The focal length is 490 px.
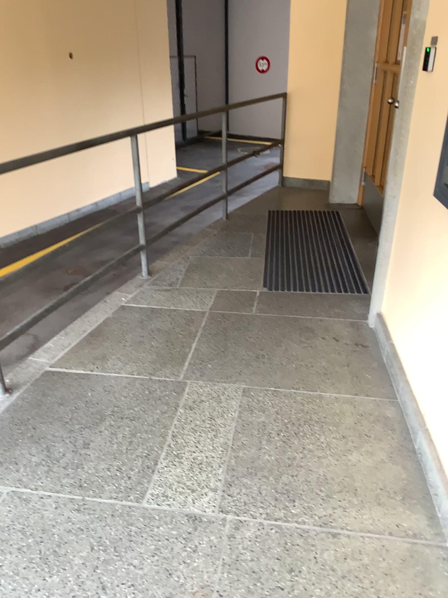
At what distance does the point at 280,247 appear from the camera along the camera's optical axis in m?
3.73

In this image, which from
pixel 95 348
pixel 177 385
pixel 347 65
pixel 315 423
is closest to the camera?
pixel 315 423

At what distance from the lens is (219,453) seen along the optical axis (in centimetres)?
183

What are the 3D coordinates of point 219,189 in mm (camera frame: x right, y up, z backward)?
(-32, 890, -4270)

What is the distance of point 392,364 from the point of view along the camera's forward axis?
7.04ft

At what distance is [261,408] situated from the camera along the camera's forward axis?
6.76ft

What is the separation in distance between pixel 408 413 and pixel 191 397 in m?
0.89

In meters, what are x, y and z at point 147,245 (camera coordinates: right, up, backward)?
(-0.51, 0.32, -3.34)

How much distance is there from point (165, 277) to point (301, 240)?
47.5 inches

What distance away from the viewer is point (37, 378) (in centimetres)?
226

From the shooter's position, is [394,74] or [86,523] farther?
[394,74]

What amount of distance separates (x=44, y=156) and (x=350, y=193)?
124 inches

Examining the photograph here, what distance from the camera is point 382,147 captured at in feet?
13.5

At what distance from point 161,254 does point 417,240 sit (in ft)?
6.11

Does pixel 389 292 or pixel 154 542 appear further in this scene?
pixel 389 292

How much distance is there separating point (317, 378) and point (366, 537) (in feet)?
2.69

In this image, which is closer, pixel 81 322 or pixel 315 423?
pixel 315 423

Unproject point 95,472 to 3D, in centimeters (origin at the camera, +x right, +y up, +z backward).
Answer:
(-45, -63, -175)

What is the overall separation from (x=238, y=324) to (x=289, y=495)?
3.84ft

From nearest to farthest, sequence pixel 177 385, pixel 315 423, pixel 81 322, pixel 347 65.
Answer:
pixel 315 423 < pixel 177 385 < pixel 81 322 < pixel 347 65

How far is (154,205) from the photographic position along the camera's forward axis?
3.37 meters

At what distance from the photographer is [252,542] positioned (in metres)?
1.49

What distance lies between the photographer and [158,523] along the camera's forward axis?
1.55 m
